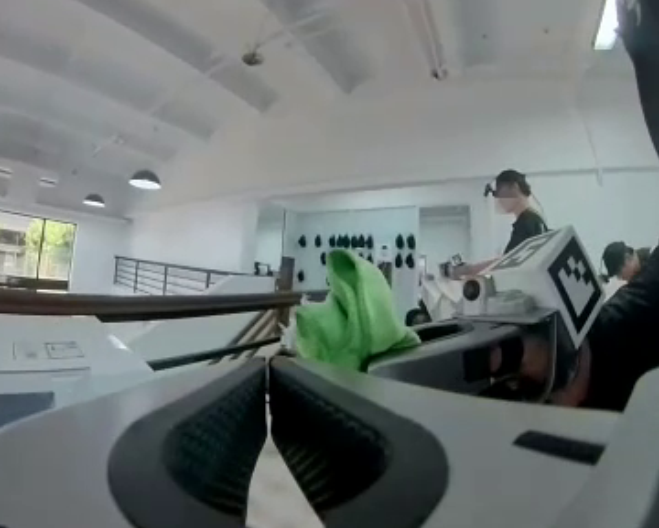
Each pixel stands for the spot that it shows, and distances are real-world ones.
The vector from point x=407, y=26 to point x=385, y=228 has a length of 3.14 m.
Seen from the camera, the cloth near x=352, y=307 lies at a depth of 0.16 m.
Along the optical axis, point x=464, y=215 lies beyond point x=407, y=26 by 2.25 m.
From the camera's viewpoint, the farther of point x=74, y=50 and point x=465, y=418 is point x=74, y=50.
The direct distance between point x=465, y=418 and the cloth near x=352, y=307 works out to 0.10 m.
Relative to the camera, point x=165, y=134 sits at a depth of 4.00 m.
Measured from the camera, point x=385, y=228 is 4.84 m away.
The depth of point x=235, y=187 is 4.09 m.
